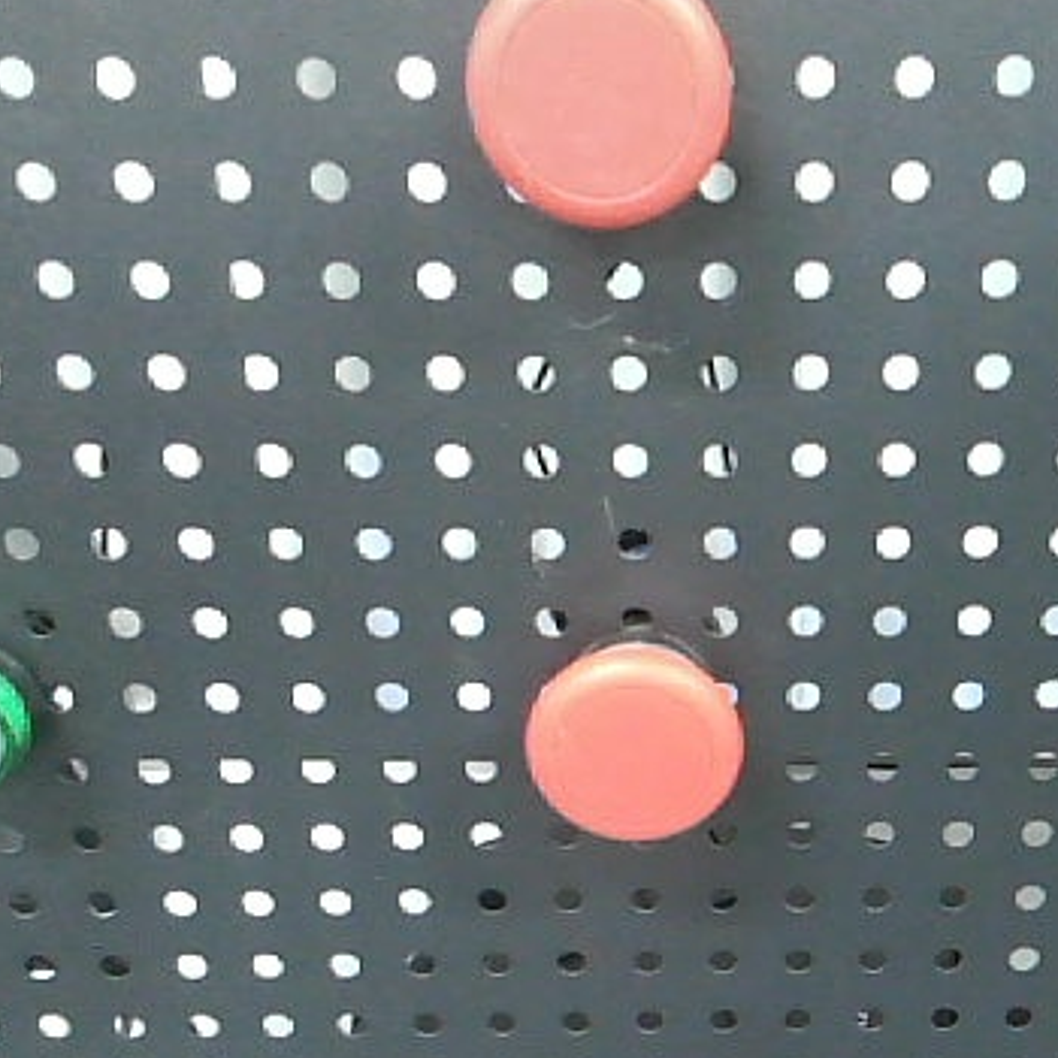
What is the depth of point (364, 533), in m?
0.27
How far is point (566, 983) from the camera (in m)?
0.32
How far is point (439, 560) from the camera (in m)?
0.27
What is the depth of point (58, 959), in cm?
31.2
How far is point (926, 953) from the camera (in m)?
0.31
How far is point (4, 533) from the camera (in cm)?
27.1
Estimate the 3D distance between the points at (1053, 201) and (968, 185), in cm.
1.4
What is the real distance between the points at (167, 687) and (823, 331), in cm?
14.1
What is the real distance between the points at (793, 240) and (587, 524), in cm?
6.2
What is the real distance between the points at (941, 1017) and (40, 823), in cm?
19.0
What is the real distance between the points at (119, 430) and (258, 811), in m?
0.08
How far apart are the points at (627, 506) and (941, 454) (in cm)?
5.7
